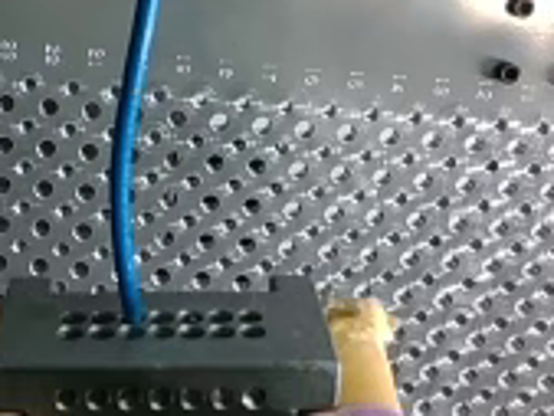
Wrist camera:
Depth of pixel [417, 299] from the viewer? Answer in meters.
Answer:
0.508 meters
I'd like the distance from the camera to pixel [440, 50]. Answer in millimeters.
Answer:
466 millimeters
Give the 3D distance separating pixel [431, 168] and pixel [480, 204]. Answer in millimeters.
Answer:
32 millimeters
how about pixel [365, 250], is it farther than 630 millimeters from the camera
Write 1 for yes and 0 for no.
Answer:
0
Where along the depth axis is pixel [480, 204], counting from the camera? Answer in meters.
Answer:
0.495 meters
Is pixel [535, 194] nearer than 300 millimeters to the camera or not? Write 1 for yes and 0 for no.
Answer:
0
